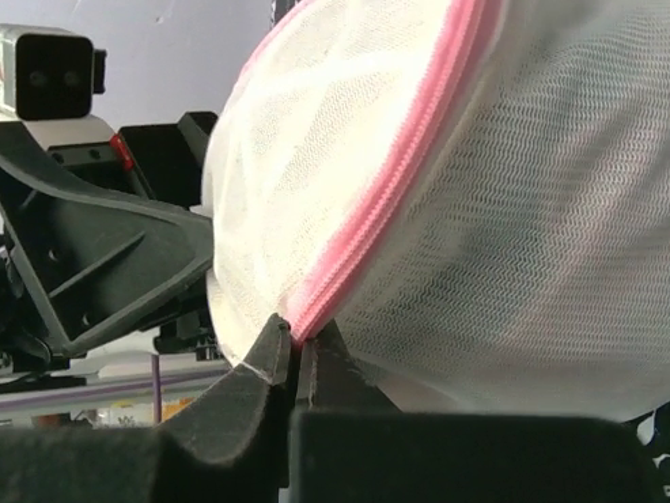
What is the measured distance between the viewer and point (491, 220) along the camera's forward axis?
5.07 inches

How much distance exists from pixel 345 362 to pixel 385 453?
75 mm

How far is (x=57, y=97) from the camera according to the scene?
295 millimetres

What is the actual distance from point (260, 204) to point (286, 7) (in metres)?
0.539

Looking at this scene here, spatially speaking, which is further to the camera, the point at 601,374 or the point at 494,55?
the point at 601,374

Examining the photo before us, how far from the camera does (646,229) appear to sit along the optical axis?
13.6cm

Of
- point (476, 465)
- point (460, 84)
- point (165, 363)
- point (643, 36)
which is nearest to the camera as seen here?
point (476, 465)

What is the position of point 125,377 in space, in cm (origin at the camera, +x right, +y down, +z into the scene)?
(-27.2, 16.4, 76.2)

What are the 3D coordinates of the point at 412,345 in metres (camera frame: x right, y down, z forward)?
(0.018, 0.022, 0.140)

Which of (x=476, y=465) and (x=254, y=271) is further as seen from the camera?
(x=254, y=271)

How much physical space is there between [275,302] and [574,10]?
0.096 m

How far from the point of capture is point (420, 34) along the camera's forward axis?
12.0 cm

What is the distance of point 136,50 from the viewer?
662 mm

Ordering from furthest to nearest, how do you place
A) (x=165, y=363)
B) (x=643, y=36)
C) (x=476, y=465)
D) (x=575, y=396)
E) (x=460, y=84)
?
(x=165, y=363), (x=575, y=396), (x=643, y=36), (x=460, y=84), (x=476, y=465)

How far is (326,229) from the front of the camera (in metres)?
0.123

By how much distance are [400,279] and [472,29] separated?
0.053 metres

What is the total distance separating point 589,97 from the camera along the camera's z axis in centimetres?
12.8

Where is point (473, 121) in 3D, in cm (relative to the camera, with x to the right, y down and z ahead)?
(2.9, -2.7, 12.4)

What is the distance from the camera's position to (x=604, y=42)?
5.16 inches

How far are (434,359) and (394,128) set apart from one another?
0.058 meters

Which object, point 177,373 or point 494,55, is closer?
point 494,55

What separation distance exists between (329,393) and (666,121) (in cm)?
10.0

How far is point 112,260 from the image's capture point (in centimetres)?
22.2
